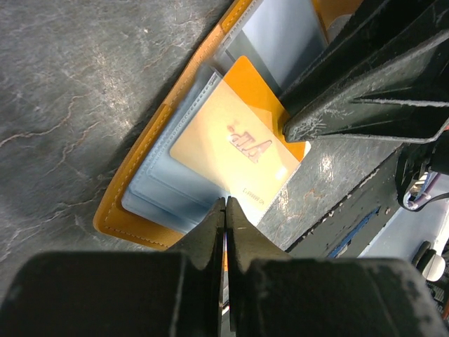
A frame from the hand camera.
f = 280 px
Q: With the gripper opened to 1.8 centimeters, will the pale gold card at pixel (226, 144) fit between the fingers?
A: nope
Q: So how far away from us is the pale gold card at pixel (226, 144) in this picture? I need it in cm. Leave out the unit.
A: 13.5
